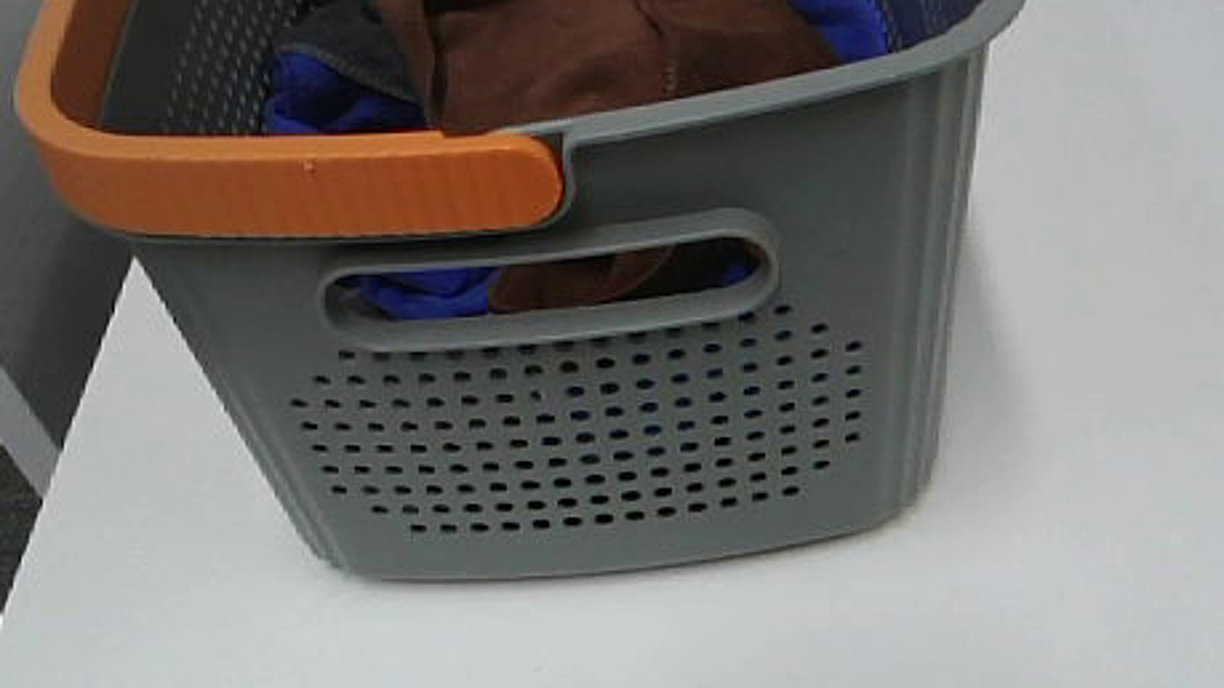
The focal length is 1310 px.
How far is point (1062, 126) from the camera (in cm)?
60.6
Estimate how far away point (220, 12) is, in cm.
48.7
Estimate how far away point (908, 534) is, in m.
0.460
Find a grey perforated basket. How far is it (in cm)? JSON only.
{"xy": [761, 414], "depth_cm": 39.9}
